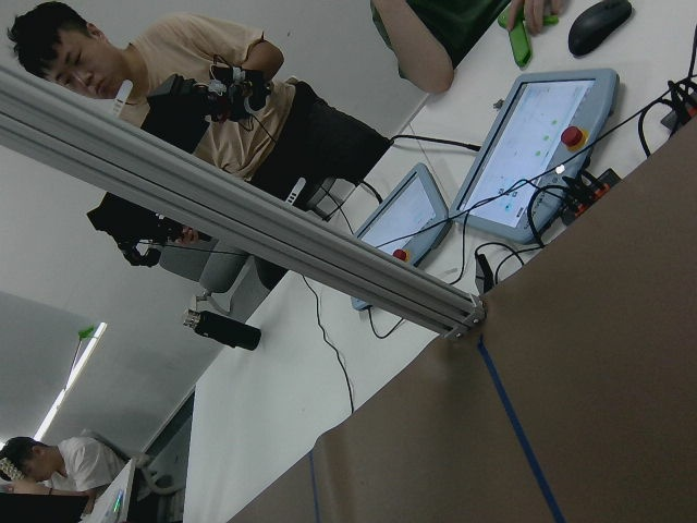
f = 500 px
Q: please estimate depth for the surface at (592,391)
A: 518 millimetres.
Q: What is the depth value of the surface at (520,366)?
A: 601 millimetres.
Q: Could you work out the distance between the surface at (345,39) and the surface at (520,366)?
A: 2010 millimetres.
Q: The surface at (489,255) is how far from the camera?
A: 846 millimetres.
Q: How far is the surface at (345,39) from where the picture was taken?
A: 2258 millimetres.
